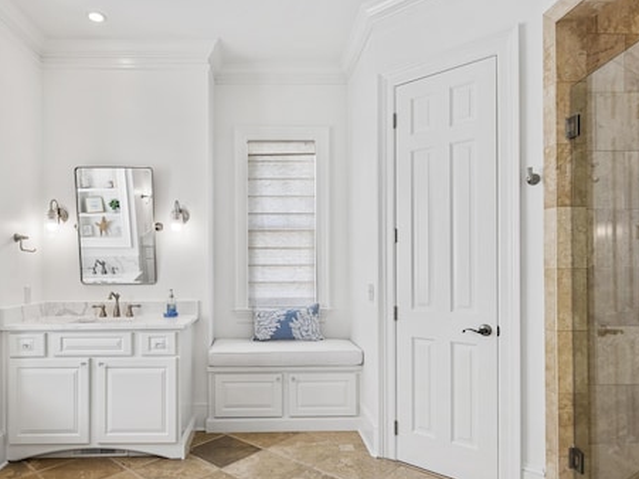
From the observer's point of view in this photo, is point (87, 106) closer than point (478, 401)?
No

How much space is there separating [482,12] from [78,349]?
3189 mm

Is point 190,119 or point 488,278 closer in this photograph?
point 488,278

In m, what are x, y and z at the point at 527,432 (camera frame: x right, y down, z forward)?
(1.11, 1.05, 2.46)

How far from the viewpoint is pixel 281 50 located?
3.70 meters

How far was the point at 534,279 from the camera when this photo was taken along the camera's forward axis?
2.47 metres

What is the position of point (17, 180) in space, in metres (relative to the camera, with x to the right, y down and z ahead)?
(-2.16, -0.42, 2.95)

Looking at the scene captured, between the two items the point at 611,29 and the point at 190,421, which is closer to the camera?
the point at 611,29

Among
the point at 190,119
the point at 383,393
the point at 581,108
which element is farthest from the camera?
the point at 190,119

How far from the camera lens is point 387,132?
9.87ft

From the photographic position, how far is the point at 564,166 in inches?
93.9

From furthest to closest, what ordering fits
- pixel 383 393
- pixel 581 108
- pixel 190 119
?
pixel 190 119
pixel 383 393
pixel 581 108

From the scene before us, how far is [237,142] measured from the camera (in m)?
3.91

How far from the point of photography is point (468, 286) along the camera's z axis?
2.67 m

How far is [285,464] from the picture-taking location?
279 centimetres

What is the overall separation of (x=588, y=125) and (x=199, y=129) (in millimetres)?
2582

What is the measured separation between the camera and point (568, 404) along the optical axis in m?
2.33

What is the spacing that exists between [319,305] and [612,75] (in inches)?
99.1

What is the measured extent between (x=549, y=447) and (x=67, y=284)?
342 centimetres

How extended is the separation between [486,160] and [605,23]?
82 centimetres

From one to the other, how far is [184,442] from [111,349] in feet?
2.67

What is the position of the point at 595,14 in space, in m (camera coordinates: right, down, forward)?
(1.34, -1.10, 2.41)

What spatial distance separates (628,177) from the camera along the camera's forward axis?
2.23 metres
